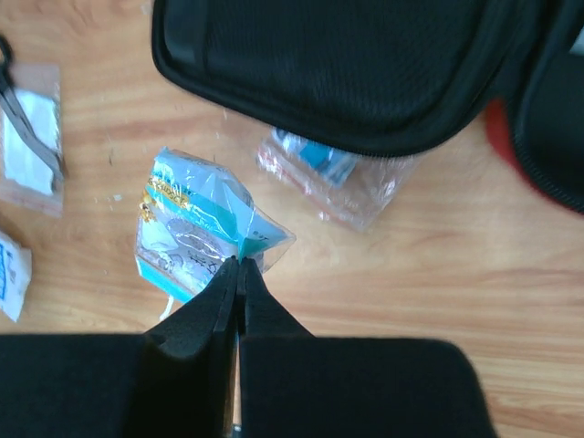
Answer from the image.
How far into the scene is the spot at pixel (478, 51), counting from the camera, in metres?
Approximately 0.138 metres.

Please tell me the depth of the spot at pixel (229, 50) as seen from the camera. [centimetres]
It's 21.7 centimetres away.

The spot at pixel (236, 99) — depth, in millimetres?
Depth: 219 millimetres.

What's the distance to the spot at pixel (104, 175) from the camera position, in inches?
Approximately 12.9 inches.

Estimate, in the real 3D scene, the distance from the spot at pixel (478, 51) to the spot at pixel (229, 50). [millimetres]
Around 131 millimetres.

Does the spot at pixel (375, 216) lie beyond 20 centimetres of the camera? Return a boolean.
True

